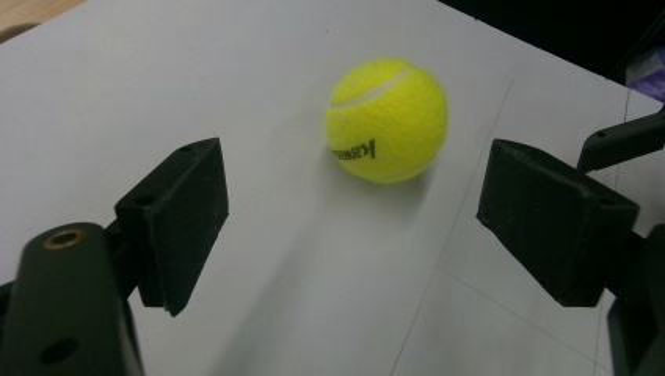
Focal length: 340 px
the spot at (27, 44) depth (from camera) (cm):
21.9
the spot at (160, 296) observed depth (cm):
7.6
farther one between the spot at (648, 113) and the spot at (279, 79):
spot at (648, 113)
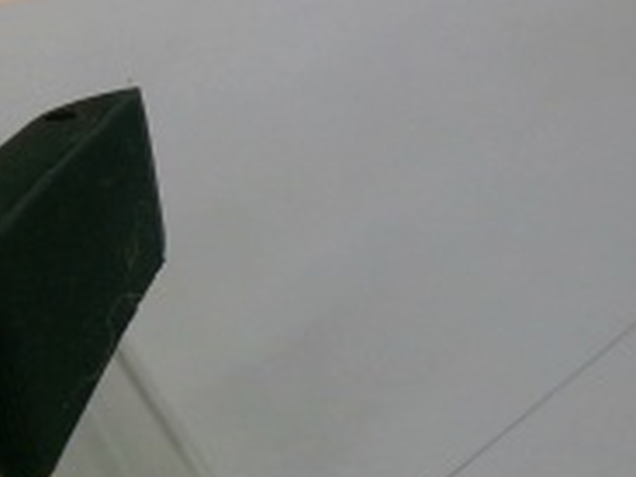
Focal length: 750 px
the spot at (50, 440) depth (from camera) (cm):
7.8
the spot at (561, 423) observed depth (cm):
25.1
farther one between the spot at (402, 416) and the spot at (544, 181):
spot at (544, 181)
